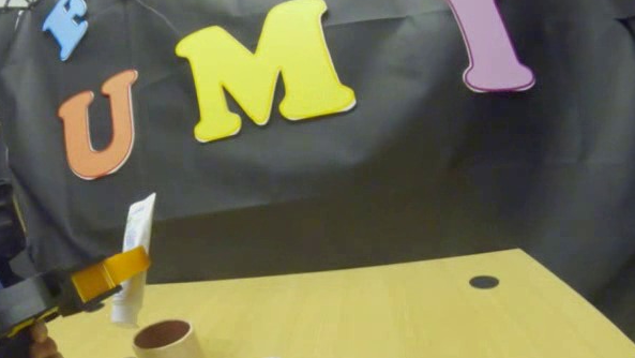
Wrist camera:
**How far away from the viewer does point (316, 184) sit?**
67.3 centimetres

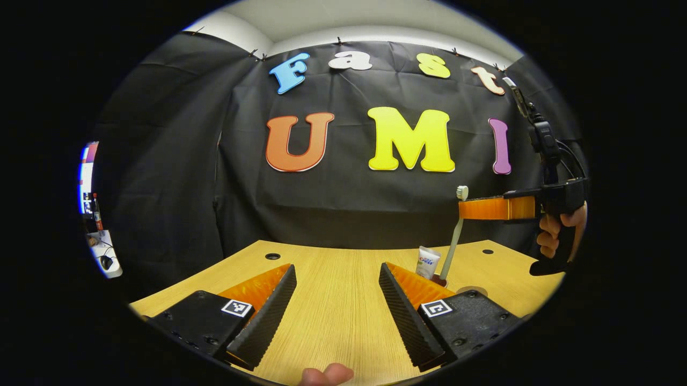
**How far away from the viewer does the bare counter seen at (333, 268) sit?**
44.5 centimetres

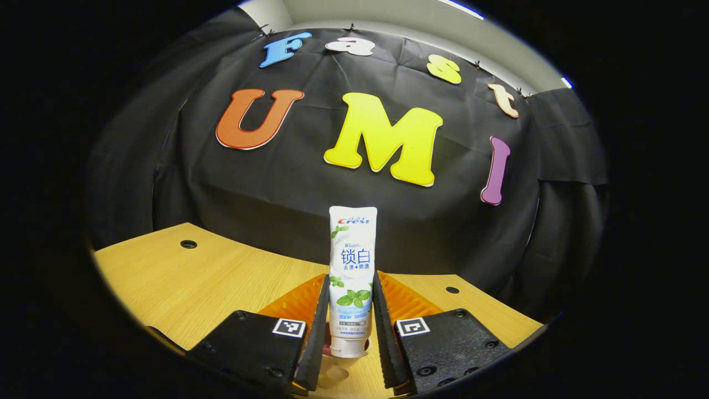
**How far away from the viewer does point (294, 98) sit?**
47.8 centimetres

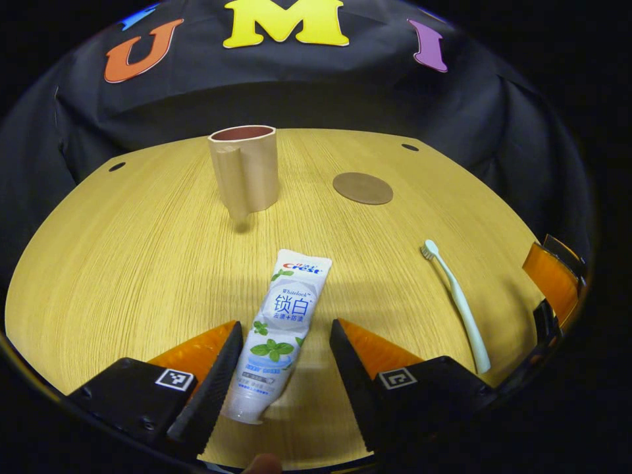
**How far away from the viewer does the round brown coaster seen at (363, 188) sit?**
29.0 centimetres

